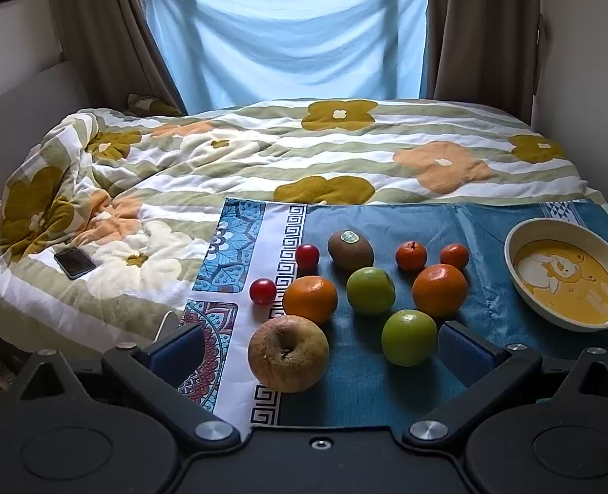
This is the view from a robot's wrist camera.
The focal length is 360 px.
Looking at this photo, what's the depth of the dark phone near [75, 262]?
[1] 44.1 cm
[2] 144.2 cm
[3] 79.7 cm
[4] 24.4 cm
[3]
How much farther than the point at [472, 374] is the pale blue sheet near [289, 37] from the camera?
[1] 277.5 cm
[2] 97.8 cm
[3] 196.0 cm
[4] 138.5 cm
[4]
Which lies at the greater depth: the point at [376, 6] or the flowered duvet near [328, 149]?
[1] the flowered duvet near [328, 149]
[2] the point at [376, 6]
[2]
Tell me: the point at [52, 236] or the point at [363, 126], which is nearer the camera?
[1] the point at [52, 236]
[2] the point at [363, 126]
[1]
How far from the camera would you say the point at [258, 162] is?
[1] 109.5 cm
[2] 207.1 cm
[1]
At what distance from the camera does the point at [164, 13] appear?
[1] 139.4 cm
[2] 65.4 cm
[1]
What's the distance to the point at [321, 36] from the camera position?
[1] 359.8 cm
[2] 95.5 cm
[3] 148.6 cm
[4] 231.2 cm
[3]
